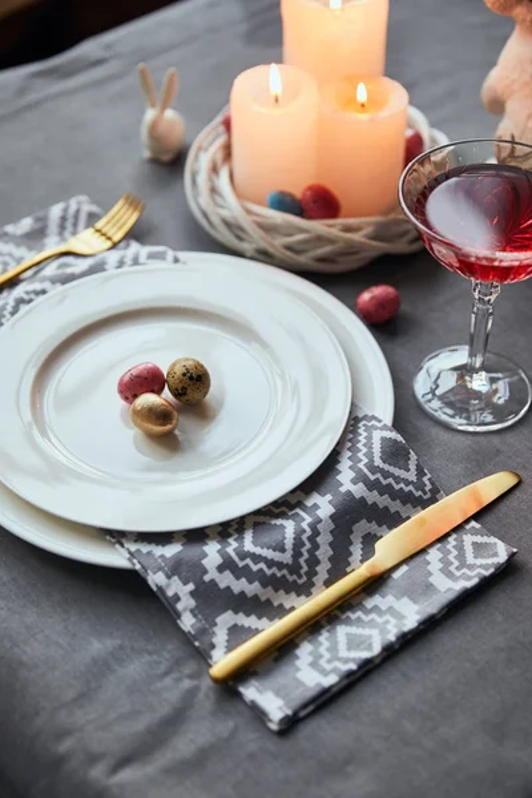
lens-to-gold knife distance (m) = 0.911
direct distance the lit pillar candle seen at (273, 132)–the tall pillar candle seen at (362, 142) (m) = 0.065
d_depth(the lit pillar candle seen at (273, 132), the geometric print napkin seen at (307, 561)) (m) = 0.200
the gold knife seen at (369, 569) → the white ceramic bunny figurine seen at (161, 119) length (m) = 0.467
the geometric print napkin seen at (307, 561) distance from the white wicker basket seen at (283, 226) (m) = 0.288
